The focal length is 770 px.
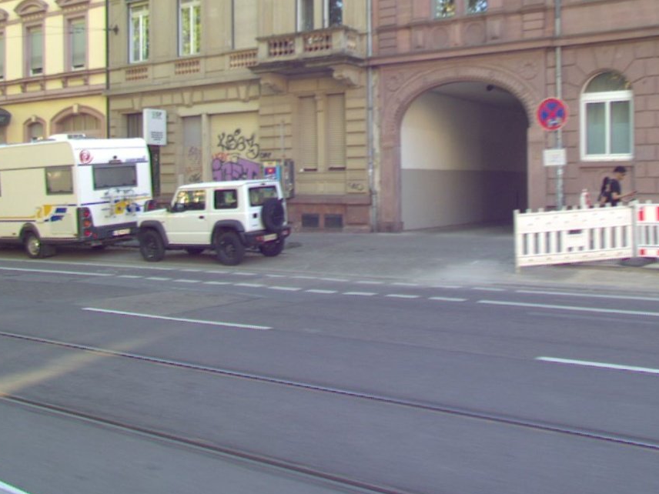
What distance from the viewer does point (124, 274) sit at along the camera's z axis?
15526 millimetres

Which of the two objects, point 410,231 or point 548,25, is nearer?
point 548,25

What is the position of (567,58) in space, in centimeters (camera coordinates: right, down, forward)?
(551, -421, 1747)

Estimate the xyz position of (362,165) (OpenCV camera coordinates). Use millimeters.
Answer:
(883, -2132, 20469)

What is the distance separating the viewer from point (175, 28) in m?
24.2

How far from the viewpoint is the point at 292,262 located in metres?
16.7

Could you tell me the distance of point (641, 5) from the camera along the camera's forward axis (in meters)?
16.5

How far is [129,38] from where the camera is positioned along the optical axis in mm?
25475

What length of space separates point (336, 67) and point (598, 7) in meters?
6.49

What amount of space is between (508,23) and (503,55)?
77cm

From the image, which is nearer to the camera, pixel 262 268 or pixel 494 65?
pixel 262 268

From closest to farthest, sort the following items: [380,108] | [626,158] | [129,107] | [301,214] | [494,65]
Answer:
[626,158] → [494,65] → [380,108] → [301,214] → [129,107]

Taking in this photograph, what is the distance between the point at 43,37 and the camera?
27948 mm

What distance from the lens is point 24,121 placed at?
95.0ft

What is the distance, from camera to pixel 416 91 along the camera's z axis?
19528mm

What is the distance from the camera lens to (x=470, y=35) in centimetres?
1866

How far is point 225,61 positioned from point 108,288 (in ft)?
39.3

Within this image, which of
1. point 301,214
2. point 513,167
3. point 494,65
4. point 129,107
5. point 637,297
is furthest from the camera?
point 513,167

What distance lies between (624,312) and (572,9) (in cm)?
993

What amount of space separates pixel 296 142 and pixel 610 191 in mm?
9676

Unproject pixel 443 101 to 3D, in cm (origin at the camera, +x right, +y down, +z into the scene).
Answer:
(340, -423, 2278)

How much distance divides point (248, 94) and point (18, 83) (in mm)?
11509

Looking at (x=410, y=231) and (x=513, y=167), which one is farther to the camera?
(x=513, y=167)
